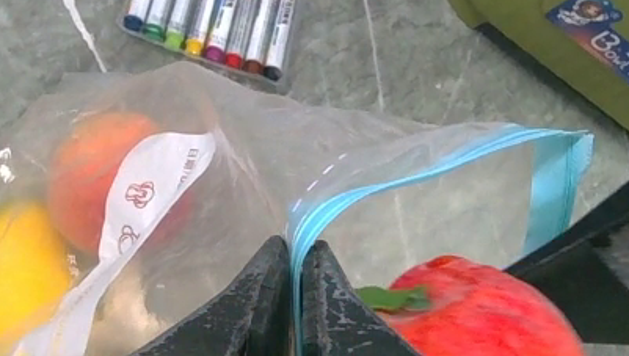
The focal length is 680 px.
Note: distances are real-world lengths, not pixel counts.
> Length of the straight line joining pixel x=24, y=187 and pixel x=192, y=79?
Approximately 10 centimeters.
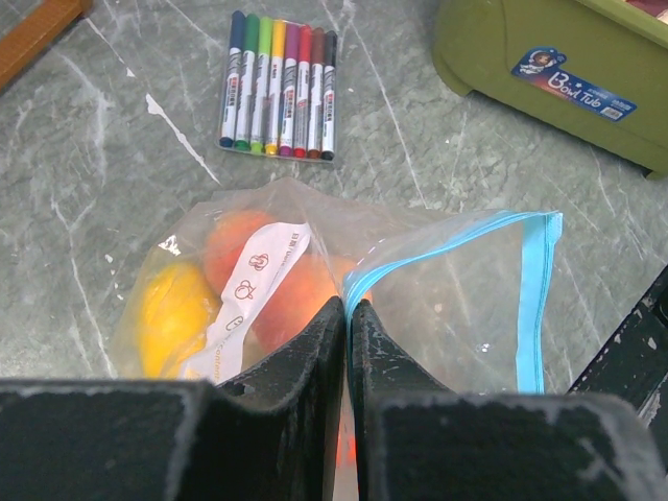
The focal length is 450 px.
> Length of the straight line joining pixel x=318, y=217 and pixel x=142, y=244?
Approximately 14 centimeters.
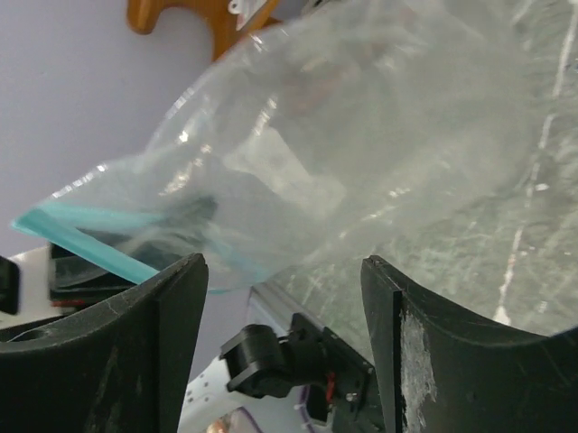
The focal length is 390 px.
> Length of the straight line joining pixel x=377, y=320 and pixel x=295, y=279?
Approximately 58 centimeters.
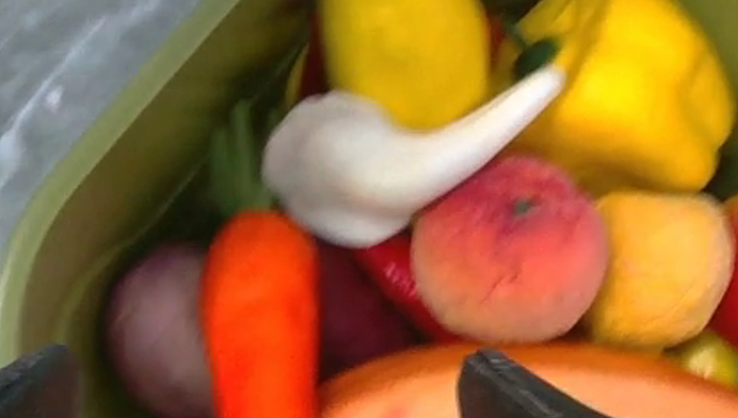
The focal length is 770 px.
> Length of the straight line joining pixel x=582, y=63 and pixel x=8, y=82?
Approximately 26 centimeters.
